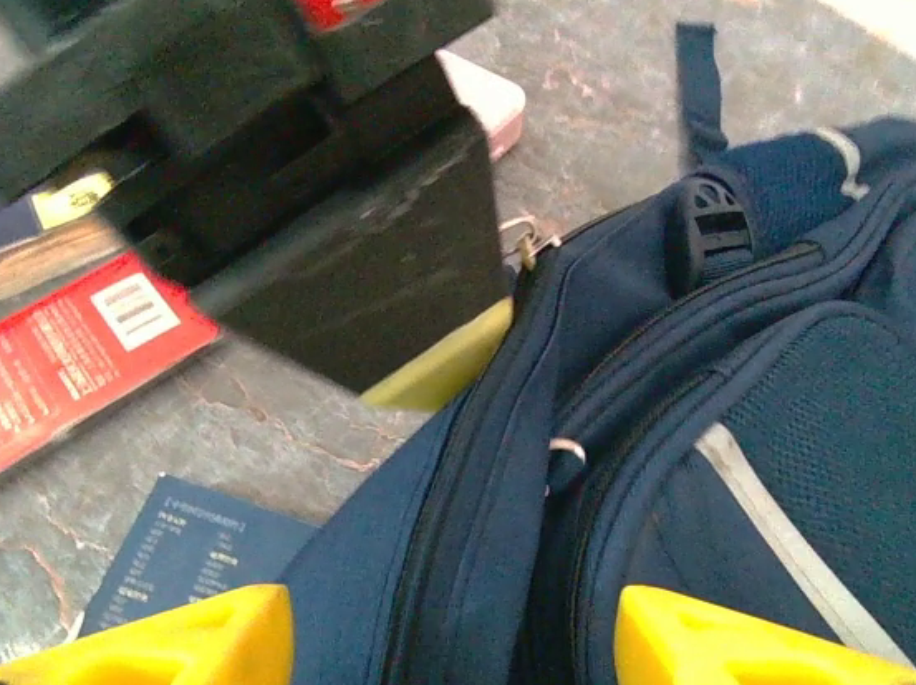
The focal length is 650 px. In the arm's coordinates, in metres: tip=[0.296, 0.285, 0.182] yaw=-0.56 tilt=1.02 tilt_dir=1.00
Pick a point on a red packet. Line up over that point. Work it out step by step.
Red packet: at (15, 386)
Where the gripper would land: (456, 631)
Gap right in the image: about -0.193 m
Gap up in the image: about 0.128 m
Image right, in the arm's axes = (cos(yaw), sin(yaw)) = (cos(-0.56), sin(-0.56)) = (0.847, -0.531)
Image up, in the arm's axes = (-sin(yaw), cos(yaw)) = (0.531, 0.847)
Move = gap right * image right + gap up * image up = -0.193 * (0.847, -0.531) + 0.128 * (0.531, 0.847) = (-0.096, 0.211) m
New position = tip + move = (0.296, 0.285) + (-0.096, 0.211) = (0.200, 0.496) m
Length of the move = sqrt((-0.096)^2 + 0.211^2) = 0.232 m
Lined up to begin with (within 0.02 m)? 0.232 >= 0.02, so no
